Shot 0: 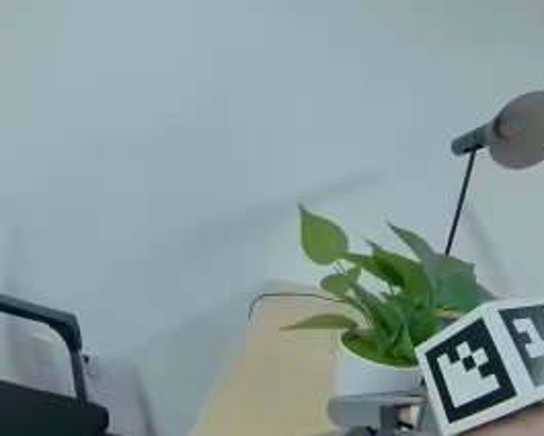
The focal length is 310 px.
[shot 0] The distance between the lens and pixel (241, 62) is 835 millimetres.
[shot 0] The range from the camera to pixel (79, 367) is 657 millimetres.
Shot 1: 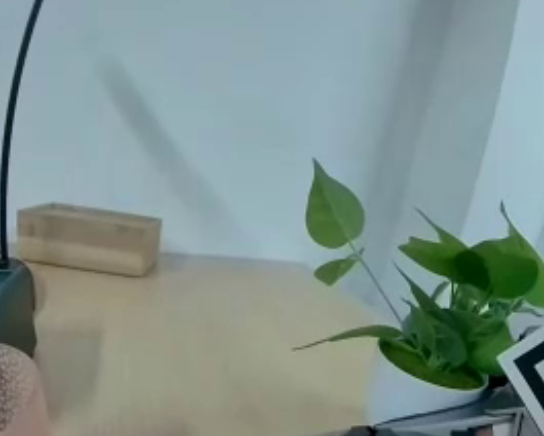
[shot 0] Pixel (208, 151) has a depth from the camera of 850 millimetres.
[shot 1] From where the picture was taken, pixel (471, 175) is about 693 millimetres away.
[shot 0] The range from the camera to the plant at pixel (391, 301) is 243 millimetres.
